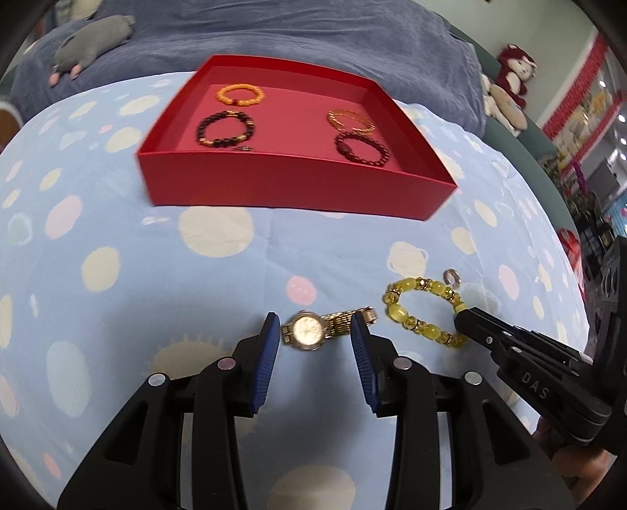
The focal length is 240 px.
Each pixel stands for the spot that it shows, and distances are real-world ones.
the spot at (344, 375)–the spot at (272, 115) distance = 26.4 cm
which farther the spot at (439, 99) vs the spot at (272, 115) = the spot at (439, 99)
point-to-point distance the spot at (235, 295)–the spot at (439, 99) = 114.2 cm
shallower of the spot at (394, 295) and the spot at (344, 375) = the spot at (344, 375)
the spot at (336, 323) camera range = 13.7 cm
